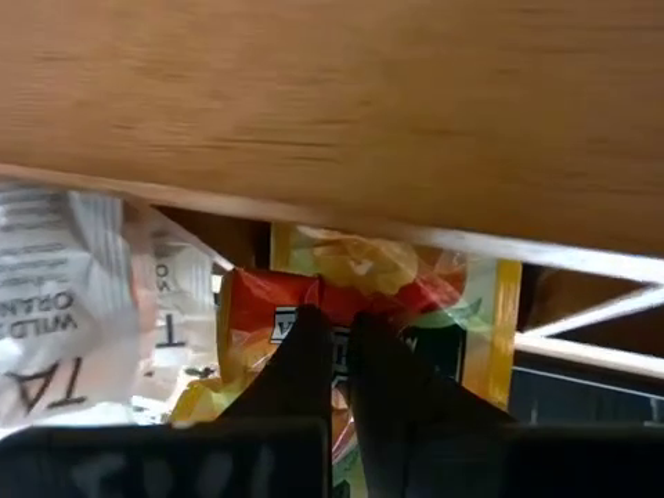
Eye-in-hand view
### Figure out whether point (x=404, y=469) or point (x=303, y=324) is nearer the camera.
point (x=404, y=469)

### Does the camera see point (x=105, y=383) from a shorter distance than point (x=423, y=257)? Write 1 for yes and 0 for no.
1

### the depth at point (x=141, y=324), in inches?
3.4 inches

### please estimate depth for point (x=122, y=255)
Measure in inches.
3.2 inches

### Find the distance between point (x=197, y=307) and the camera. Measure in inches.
4.4 inches

